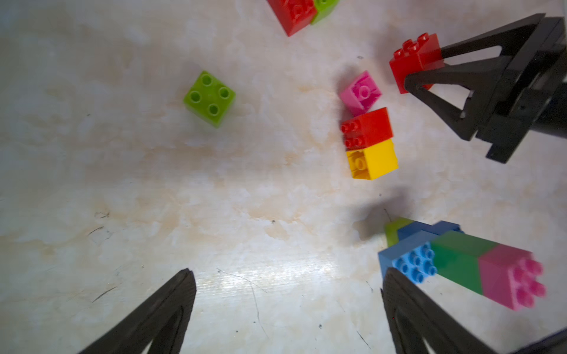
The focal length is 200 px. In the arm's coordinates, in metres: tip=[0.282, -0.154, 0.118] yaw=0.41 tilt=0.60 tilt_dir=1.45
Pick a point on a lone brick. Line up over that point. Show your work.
Lone brick: at (210, 98)
Where the gripper would land: (250, 228)
Gap right in the image ≈ -0.038 m
Gap up in the image ≈ 0.109 m
Image right, in the arm's axes = (cos(yaw), sin(yaw)) = (cos(0.41), sin(0.41)) = (0.917, 0.399)
Image up, in the arm's axes = (-sin(yaw), cos(yaw)) = (-0.399, 0.917)
Move = gap right × image right + gap up × image up = -0.038 × (0.917, 0.399) + 0.109 × (-0.399, 0.917) = (-0.078, 0.085) m
New position = tip + move = (0.282, -0.154) + (-0.078, 0.085) = (0.204, -0.069) m
Distance to move = √((-0.078)² + 0.085²) = 0.115 m
Lined up already (within 0.02 m)? 0.115 ≥ 0.02, so no
